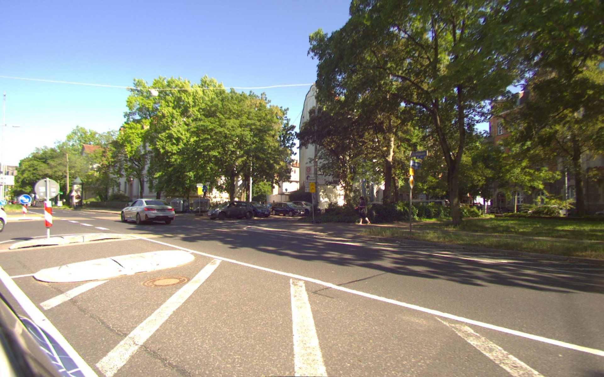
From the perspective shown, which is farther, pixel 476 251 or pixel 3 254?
pixel 476 251

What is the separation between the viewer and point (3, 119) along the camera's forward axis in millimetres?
38458

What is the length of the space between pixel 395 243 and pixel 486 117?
8.20 meters

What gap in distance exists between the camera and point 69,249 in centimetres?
906

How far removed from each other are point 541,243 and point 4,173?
45.2 m

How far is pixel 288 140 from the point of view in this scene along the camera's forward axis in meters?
61.6

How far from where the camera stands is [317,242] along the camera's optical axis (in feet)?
39.3

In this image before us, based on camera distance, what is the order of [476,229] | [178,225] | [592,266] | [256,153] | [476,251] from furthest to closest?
[256,153] > [178,225] > [476,229] > [476,251] > [592,266]

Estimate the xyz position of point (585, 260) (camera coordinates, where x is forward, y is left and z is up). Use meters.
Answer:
(8.41, -7.71, -1.91)

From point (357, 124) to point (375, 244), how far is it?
9.85 meters

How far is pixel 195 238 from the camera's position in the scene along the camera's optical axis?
12.0 metres

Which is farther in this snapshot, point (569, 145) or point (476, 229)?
point (569, 145)

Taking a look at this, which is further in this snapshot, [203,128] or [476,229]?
[203,128]

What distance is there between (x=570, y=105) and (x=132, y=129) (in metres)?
42.7

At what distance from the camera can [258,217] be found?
29.8 metres

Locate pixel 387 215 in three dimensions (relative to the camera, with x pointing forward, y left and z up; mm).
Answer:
(20676, -5947, -1779)

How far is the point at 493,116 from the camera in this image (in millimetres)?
17763

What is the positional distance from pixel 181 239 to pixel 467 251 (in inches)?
389

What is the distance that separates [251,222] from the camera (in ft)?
77.1

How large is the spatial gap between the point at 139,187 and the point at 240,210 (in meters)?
29.2

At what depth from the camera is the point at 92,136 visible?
2937 inches

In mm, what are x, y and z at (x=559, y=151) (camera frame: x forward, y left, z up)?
(26231, -21945, 2909)

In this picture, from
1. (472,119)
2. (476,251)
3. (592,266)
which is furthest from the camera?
(472,119)
